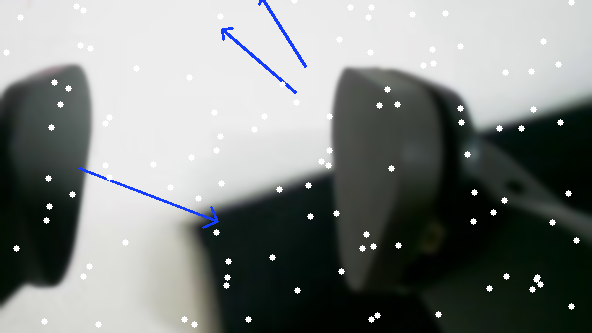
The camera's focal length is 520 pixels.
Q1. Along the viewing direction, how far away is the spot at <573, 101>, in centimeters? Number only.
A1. 25.6

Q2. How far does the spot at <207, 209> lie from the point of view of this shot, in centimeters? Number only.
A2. 28.7

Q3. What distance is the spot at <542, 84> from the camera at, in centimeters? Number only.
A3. 25.9

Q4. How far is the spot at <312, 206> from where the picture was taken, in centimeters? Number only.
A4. 27.4

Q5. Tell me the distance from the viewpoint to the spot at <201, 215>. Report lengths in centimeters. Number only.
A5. 28.8

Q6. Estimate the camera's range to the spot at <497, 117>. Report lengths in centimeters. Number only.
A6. 26.0

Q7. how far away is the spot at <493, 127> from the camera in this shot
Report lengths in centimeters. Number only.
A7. 26.1

